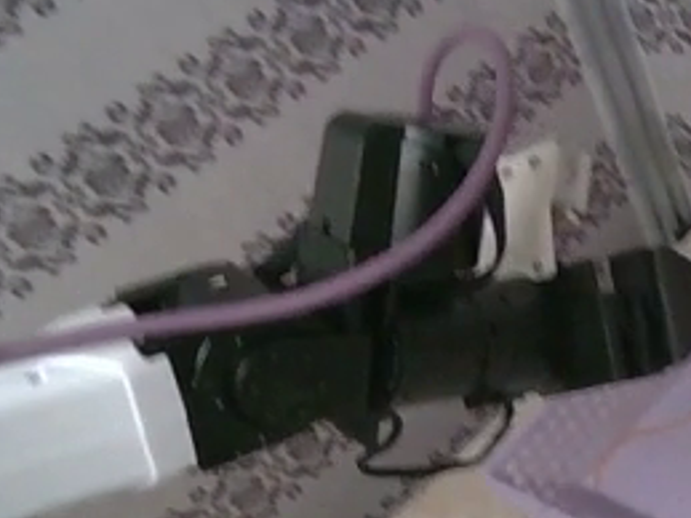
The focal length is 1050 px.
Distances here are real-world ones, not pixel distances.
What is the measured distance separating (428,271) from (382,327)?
1.18 inches

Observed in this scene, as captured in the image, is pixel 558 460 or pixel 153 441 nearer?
pixel 153 441

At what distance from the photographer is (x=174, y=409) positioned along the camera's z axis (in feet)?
1.277

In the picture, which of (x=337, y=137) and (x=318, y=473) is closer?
(x=337, y=137)

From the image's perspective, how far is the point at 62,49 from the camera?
73.0 centimetres

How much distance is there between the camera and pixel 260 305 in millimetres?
403

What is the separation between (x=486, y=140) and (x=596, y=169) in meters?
0.578

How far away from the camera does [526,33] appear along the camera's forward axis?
91.0 centimetres

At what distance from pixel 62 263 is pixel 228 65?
178 millimetres

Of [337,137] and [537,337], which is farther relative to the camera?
[537,337]

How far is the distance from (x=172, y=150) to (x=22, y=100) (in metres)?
0.100

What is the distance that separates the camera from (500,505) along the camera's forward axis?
0.800m

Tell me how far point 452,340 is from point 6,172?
38.8cm

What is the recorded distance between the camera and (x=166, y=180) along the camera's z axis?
780mm

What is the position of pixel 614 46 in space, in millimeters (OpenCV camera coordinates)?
(239, -188, 932)

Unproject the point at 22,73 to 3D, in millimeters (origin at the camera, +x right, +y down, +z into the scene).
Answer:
(-196, -112, 721)

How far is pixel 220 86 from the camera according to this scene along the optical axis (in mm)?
786

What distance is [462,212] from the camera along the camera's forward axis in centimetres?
42.1

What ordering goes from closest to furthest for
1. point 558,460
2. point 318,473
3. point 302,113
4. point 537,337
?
1. point 537,337
2. point 558,460
3. point 302,113
4. point 318,473

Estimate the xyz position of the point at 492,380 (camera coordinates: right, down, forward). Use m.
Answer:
(0.066, 0.055, 0.470)

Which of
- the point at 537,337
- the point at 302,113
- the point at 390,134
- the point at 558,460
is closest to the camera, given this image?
the point at 390,134

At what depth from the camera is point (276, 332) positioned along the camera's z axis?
1.319 ft

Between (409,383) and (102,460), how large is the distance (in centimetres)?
12.3
